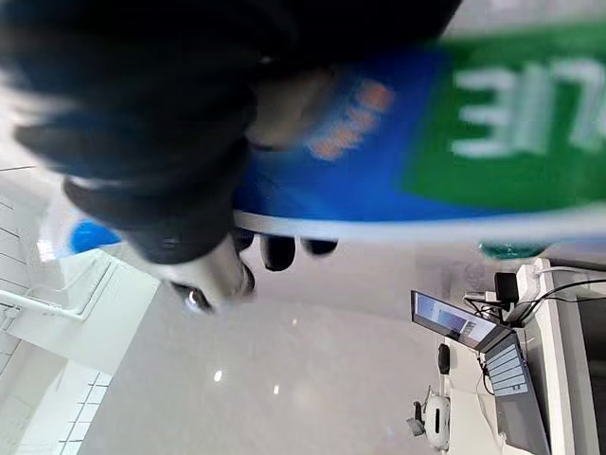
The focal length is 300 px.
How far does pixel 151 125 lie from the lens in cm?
10.6

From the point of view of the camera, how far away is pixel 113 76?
0.092 m

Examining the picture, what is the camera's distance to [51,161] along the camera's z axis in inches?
4.29

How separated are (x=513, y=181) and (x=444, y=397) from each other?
4.089 ft

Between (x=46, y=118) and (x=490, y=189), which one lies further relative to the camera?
(x=490, y=189)

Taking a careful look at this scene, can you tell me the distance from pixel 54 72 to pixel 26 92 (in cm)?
1.3

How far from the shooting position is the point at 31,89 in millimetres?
92

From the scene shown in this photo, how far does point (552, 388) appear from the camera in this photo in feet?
1.916

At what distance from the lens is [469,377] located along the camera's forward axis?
1066 mm

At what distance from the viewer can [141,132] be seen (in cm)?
10.6

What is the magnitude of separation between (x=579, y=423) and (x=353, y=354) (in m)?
1.013

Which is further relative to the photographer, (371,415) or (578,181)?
(371,415)

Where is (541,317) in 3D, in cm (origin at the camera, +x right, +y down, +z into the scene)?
(57.1, 17.2, 67.4)

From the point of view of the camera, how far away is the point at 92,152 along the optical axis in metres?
0.106

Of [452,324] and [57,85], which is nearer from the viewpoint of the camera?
[57,85]

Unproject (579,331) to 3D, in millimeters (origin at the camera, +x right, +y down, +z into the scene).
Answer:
(612, 190, 621)

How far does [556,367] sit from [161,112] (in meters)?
0.802
